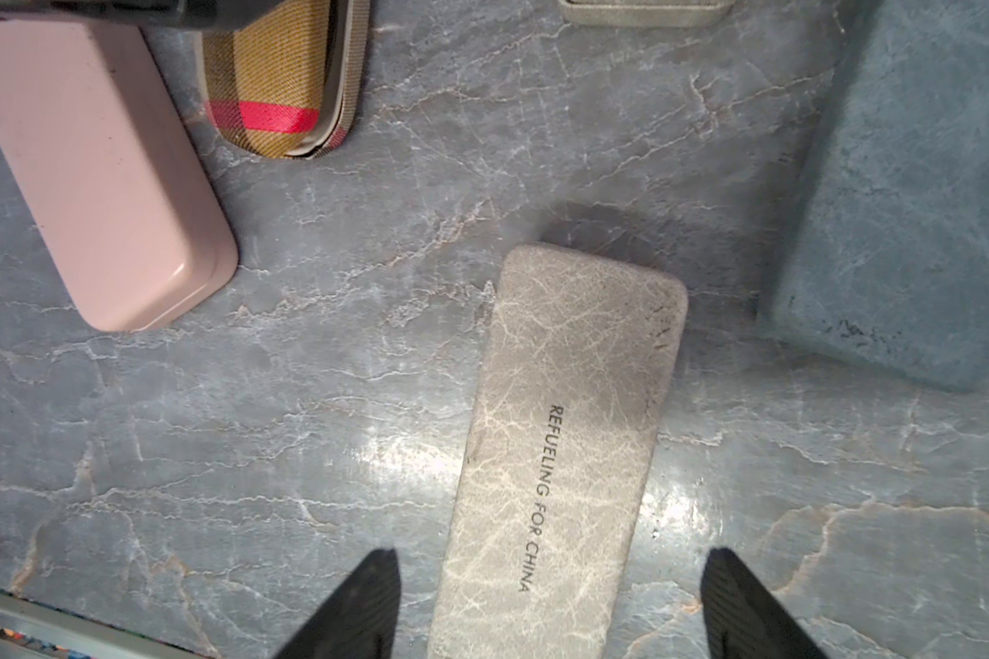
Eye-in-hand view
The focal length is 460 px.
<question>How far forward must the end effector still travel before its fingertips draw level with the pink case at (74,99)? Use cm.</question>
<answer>15.3</answer>
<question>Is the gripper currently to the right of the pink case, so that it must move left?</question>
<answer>Yes.</answer>
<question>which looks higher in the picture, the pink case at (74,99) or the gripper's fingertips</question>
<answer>The pink case at (74,99).</answer>
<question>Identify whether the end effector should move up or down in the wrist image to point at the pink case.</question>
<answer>up</answer>
